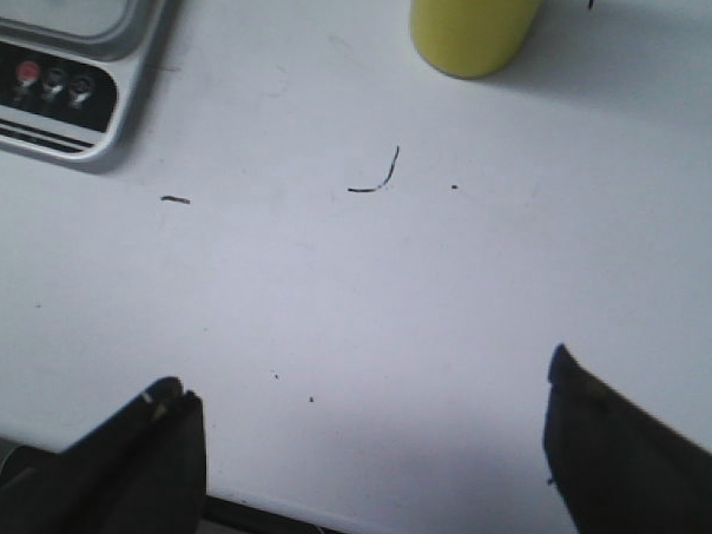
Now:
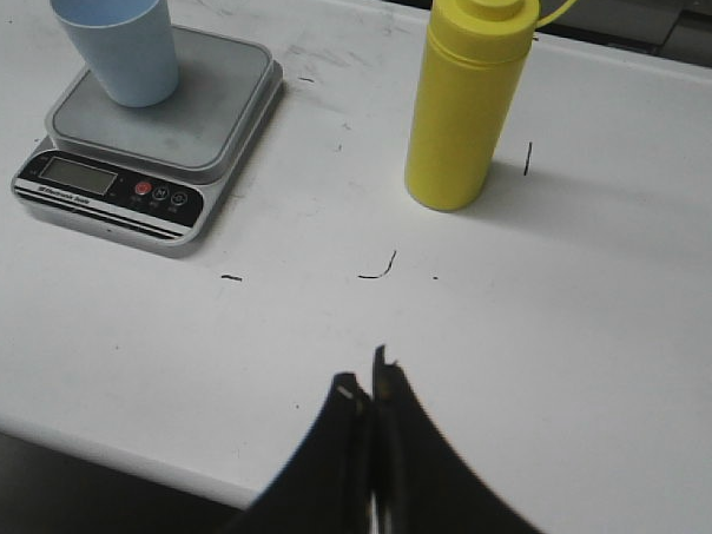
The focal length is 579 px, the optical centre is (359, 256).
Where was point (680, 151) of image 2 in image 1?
out of view
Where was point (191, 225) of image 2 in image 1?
[104, 129]
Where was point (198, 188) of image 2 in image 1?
[106, 66]
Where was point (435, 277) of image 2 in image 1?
[455, 186]
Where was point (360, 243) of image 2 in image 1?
[349, 137]
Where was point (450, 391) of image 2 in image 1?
[473, 348]
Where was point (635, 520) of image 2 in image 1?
hidden
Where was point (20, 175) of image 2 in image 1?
out of view
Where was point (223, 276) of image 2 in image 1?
[163, 198]
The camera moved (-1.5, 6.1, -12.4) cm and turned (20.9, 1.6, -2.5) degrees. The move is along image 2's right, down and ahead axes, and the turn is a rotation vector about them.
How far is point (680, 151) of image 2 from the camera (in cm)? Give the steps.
In image 1: out of view, so can't triangulate
Depth by eye: about 50.1 cm
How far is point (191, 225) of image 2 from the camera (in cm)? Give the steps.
In image 1: (104, 129)
Lens distortion: small
With the camera's turn undone = (104, 129) rotated by (-20.9, -1.6, 2.5) degrees = (90, 331)
Shift in y = 331 - 225 = 106 px
Pixels from centre = 331 - 256 = 75 px
Depth = (focal length * move down - pixels from centre * move ahead) / shift = (579 * 6.1 - 75 * (-12.4)) / 106 = (3531.9 - (-930)) / 106 = 4461.9 / 106 = 42.1 cm
